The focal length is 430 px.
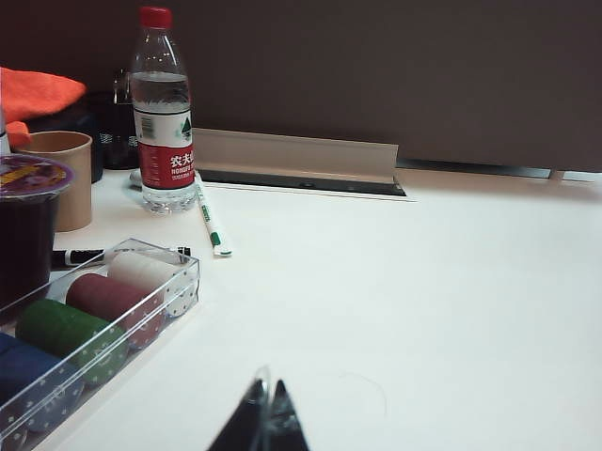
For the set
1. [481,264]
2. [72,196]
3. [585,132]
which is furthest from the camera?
[585,132]

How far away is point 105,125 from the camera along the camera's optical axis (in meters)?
0.64

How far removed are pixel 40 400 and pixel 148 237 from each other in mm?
249

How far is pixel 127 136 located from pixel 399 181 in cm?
43.5

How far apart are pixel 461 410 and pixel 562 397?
0.274 feet

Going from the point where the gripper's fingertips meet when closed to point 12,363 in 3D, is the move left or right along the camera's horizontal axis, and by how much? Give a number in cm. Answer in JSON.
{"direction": "left", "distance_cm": 16.2}

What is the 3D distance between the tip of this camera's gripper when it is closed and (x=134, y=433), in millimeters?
209

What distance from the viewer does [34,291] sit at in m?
0.30

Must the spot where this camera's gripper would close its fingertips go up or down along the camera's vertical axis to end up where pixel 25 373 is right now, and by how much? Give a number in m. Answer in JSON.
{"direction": "down", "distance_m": 0.046}

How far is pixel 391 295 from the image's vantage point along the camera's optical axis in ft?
1.36

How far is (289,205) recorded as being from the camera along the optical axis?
1.915 ft

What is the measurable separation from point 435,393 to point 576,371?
126mm

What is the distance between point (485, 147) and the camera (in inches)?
29.22

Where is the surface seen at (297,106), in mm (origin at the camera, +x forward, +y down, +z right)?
(700, -197, -18)

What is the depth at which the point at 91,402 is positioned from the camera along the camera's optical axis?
0.903 feet

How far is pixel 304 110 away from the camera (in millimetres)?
703

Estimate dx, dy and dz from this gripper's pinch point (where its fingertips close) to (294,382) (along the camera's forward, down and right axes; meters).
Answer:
(0.210, 0.074, -0.001)

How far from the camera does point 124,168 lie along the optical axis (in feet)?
2.13

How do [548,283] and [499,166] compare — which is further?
[499,166]

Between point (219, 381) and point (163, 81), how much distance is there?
32.0cm

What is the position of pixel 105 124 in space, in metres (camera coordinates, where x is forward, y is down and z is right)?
(0.642, -0.153, -0.304)

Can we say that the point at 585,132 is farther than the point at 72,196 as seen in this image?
Yes

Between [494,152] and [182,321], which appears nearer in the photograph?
[182,321]

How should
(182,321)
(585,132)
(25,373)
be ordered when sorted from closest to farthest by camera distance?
(25,373)
(182,321)
(585,132)

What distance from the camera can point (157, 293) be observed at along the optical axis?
32.3 centimetres

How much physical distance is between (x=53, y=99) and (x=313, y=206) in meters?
0.36

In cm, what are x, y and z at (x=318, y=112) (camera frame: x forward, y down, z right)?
(70.5, -18.9, 1.6)
